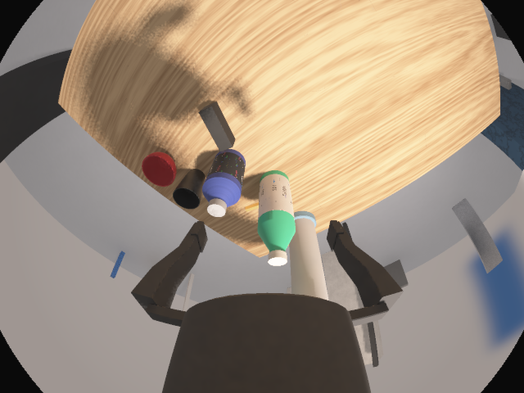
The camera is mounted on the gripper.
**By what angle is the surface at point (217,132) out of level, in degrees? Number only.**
0

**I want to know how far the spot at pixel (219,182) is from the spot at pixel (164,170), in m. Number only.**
0.200

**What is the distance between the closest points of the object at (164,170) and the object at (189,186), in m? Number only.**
0.015

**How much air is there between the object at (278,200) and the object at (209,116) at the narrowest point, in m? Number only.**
0.102

